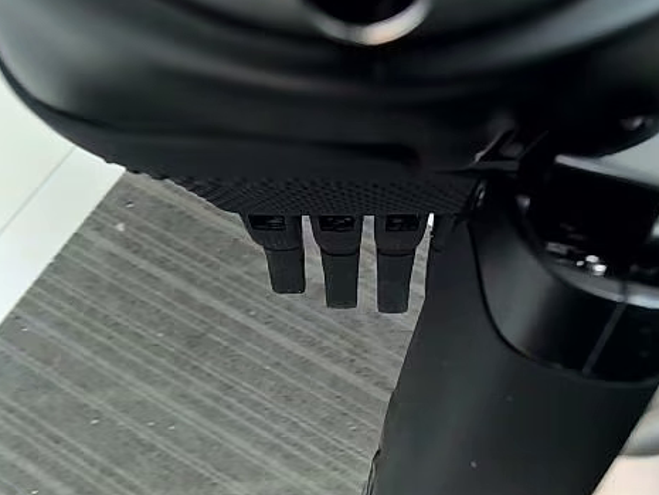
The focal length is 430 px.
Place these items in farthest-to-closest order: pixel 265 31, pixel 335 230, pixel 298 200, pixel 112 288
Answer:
pixel 112 288 > pixel 335 230 > pixel 298 200 > pixel 265 31

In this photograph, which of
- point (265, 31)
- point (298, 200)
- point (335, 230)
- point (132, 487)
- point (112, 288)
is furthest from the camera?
point (112, 288)

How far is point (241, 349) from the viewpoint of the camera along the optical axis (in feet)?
2.006

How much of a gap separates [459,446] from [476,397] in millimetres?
11

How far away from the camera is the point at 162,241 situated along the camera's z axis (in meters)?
0.689

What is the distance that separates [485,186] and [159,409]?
24.69 inches

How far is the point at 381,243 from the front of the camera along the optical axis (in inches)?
4.84

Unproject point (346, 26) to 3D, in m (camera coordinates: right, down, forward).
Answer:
(0.002, -0.024, 0.050)

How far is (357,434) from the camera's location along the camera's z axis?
0.549m

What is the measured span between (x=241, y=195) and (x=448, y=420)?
0.053m

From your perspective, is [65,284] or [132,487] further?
[65,284]

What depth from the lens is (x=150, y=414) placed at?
586 mm

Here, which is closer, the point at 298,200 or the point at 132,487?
the point at 298,200

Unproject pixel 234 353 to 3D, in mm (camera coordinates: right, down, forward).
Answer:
(-133, 151, 609)

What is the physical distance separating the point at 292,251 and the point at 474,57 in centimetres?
9.8

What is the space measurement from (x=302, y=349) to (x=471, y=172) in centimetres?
56.5

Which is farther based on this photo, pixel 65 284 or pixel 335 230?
pixel 65 284

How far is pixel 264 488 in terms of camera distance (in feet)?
1.756

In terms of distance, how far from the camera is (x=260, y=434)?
562 millimetres

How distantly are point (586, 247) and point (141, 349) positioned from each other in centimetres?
66.0

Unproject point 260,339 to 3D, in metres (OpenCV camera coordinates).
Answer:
(-0.098, 0.132, 0.614)

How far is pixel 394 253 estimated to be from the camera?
0.129 meters

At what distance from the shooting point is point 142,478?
55.4 cm
